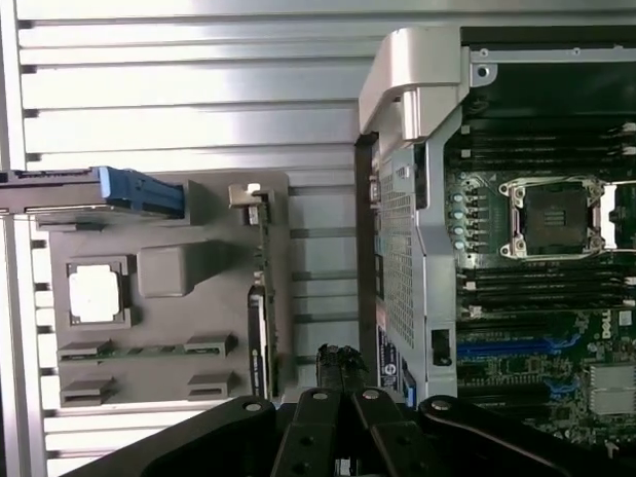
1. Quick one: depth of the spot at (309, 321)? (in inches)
Roughly 15.0 inches.
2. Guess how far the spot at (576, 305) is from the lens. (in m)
Roughly 0.364 meters.
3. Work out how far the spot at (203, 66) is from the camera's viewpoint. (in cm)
Roughly 37.4 centimeters.
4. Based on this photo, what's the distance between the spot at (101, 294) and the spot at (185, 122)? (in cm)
Roughly 17.2 centimeters.
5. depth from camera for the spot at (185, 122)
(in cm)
Roughly 37.5 centimeters.
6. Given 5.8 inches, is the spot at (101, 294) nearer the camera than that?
No.
